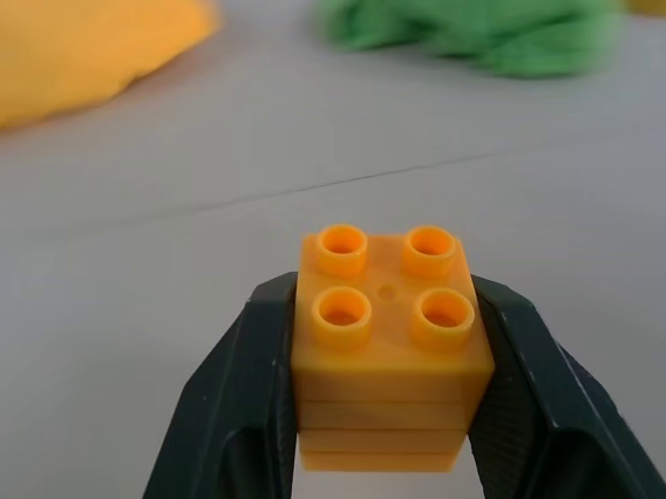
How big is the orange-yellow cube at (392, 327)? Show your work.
Physical span ≈ 4.5 cm
Edges: (391, 469), (394, 235)
Span in the image = sqrt((394 - 391)^2 + (469 - 235)^2) = 234 px
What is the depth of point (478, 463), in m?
0.076
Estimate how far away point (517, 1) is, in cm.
31.1
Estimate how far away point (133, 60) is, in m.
0.285
